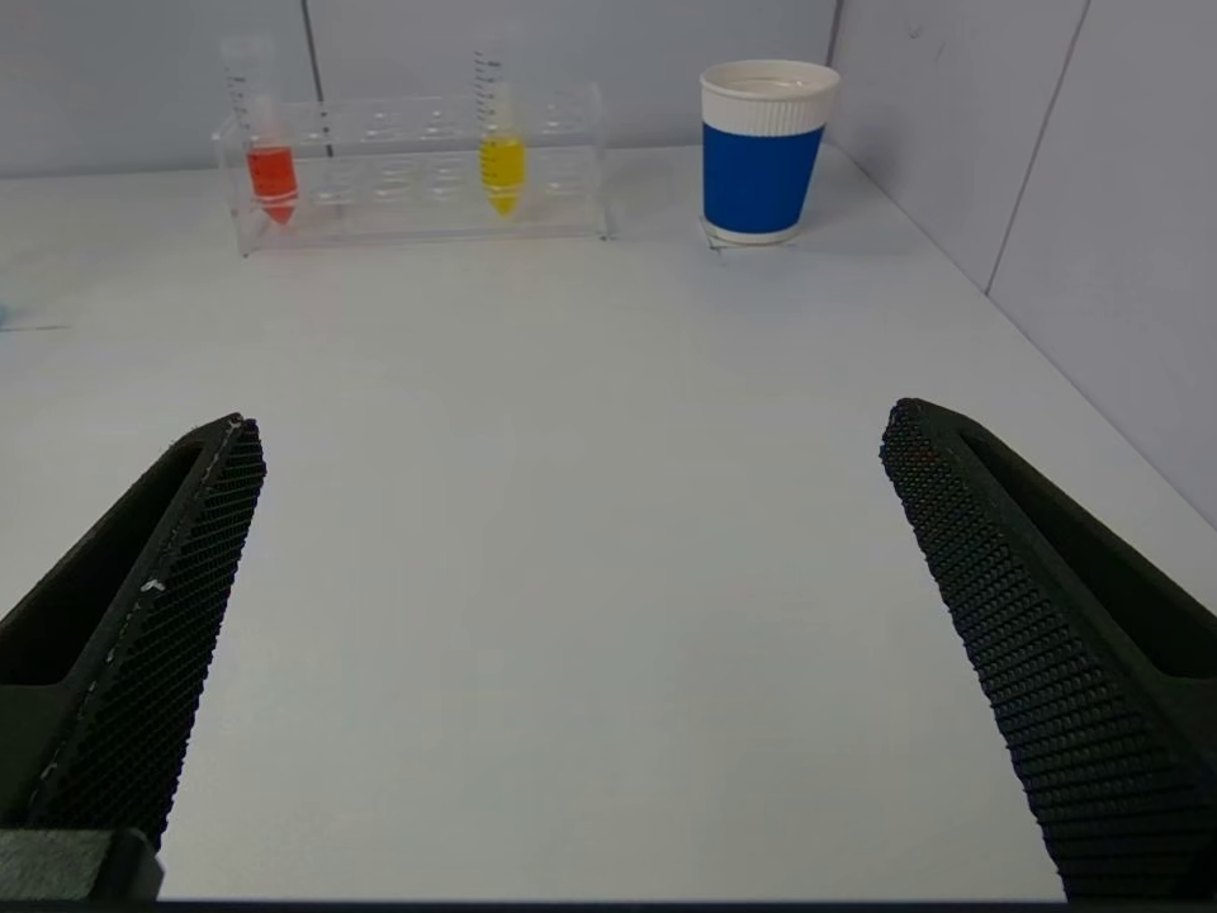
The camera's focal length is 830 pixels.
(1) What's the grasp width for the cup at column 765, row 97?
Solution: approx. 0.062 metres
